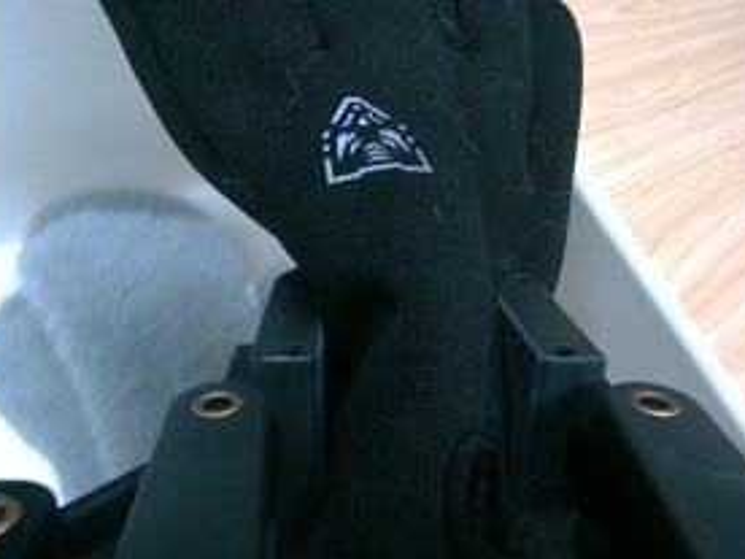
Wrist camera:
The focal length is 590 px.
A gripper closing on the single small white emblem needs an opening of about 0.014 m.
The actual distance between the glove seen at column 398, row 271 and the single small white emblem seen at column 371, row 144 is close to 0.022 m.
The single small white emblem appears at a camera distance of 0.095 m.
